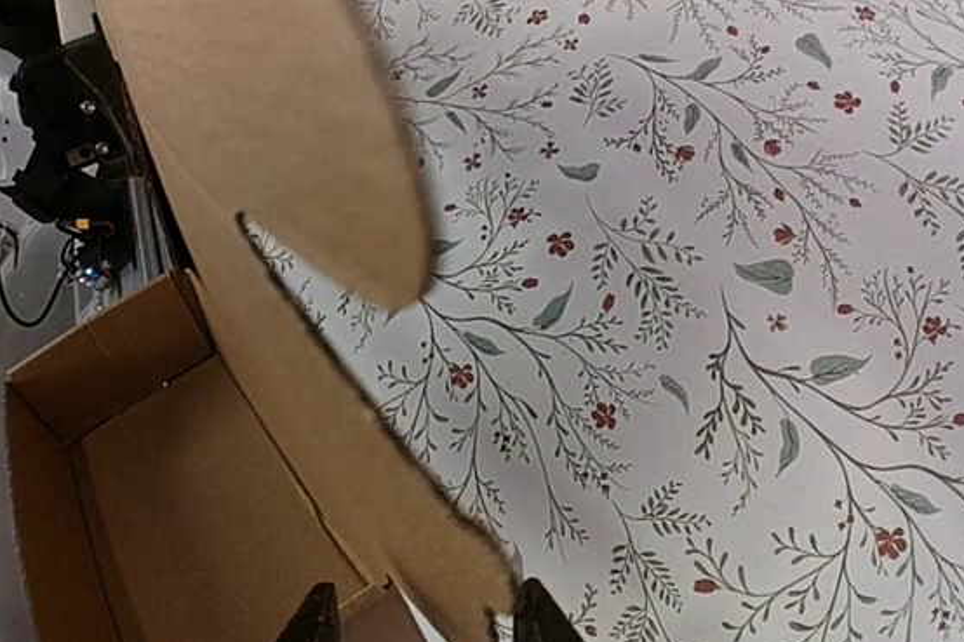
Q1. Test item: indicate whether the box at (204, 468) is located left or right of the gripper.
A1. left

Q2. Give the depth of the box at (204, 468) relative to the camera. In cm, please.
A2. 22.1

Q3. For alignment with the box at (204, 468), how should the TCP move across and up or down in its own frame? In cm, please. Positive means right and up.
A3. [-8.6, -6.6]

